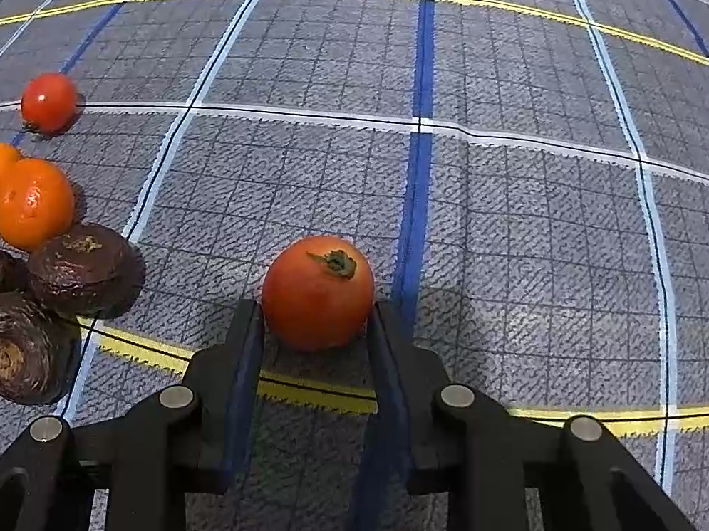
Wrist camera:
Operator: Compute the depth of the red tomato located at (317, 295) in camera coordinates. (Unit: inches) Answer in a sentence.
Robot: From where the picture was taken, the red tomato located at (317, 295) is about 4.2 inches away.
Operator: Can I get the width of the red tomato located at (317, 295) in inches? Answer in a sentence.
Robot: The estimated width of the red tomato located at (317, 295) is 1.1 inches.
